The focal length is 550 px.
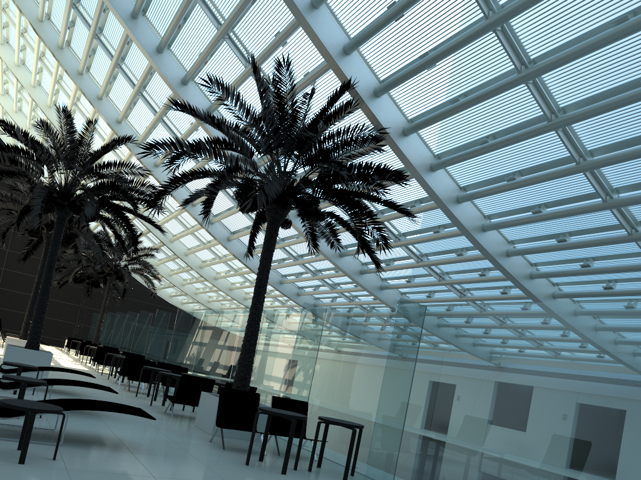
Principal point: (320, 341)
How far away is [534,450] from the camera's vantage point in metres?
5.87

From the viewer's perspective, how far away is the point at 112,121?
19678mm

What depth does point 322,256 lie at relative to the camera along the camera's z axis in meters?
18.5

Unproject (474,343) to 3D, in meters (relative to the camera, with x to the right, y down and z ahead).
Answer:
(1.96, 0.03, 6.93)

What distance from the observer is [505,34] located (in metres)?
8.32

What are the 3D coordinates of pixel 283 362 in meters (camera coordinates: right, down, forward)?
(-0.77, 0.45, 11.41)

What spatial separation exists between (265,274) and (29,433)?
19.2 feet

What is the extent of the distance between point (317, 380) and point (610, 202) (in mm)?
6122

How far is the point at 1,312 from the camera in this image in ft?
113

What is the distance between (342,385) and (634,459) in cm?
504

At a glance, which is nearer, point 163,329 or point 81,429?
point 81,429

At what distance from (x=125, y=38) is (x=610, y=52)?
1283 cm

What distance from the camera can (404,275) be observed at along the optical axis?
17.5m

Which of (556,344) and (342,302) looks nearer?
(556,344)

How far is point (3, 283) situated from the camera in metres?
34.4

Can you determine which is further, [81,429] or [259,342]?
[259,342]

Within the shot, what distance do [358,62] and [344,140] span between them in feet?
7.30

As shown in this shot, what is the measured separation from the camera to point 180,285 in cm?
3331

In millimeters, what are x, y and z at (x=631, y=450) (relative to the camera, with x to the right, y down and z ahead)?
(2847, 1005, 4999)

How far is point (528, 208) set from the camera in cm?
1147

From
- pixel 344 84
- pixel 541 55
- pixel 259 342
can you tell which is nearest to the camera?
pixel 541 55

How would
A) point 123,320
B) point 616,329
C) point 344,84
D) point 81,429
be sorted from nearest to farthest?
point 616,329
point 81,429
point 344,84
point 123,320

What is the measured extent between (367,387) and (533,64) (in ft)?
18.8
